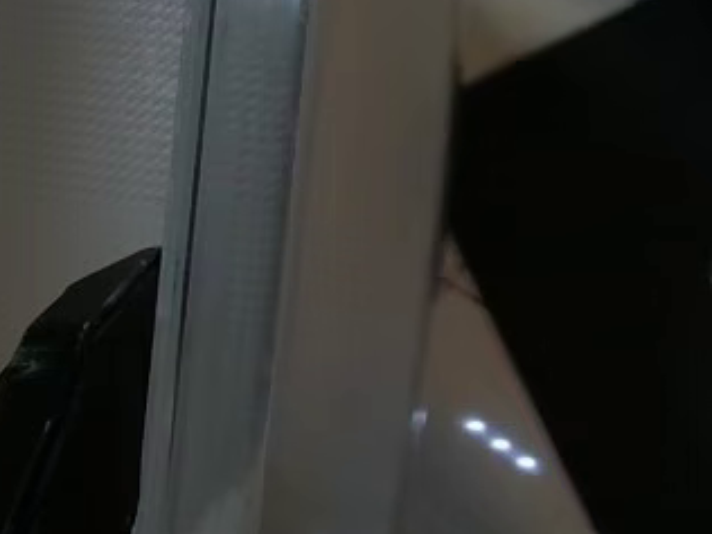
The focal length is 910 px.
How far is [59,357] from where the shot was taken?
0.085 m

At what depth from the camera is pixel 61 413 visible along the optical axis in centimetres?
8.0

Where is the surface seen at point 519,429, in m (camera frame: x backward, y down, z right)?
(-0.811, 0.141, 0.144)

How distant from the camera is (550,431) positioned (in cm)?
80.7

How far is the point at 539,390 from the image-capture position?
2.633 ft

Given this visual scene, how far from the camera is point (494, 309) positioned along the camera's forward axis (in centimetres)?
78.9

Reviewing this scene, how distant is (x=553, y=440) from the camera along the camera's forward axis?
0.809 meters

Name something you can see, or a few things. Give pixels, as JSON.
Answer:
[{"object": "clear plastic shelf rail", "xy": [271, 260]}]

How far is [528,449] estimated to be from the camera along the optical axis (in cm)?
81.5

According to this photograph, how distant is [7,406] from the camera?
0.264 ft
